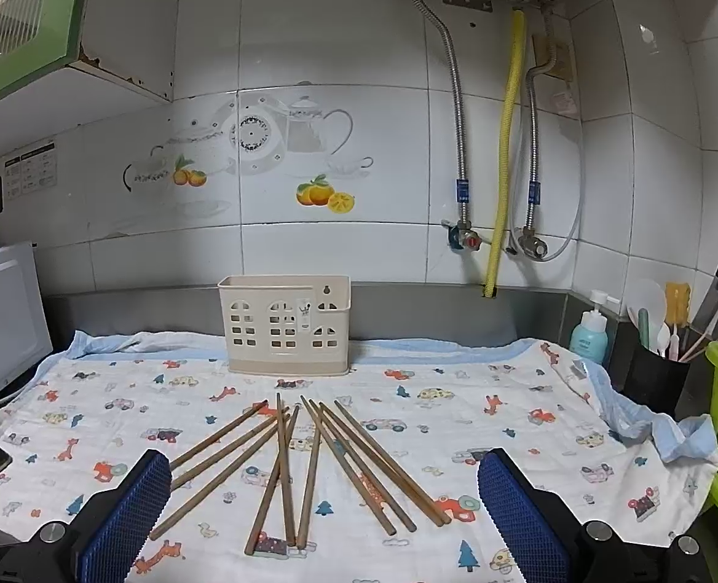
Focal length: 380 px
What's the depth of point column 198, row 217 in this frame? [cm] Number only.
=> 63.7
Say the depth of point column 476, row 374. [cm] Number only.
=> 58.3
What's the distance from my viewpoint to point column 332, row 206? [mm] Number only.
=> 652
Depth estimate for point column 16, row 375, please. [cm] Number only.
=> 47.4
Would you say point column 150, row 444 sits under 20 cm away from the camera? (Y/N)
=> N.
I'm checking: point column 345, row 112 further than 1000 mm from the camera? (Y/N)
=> N.
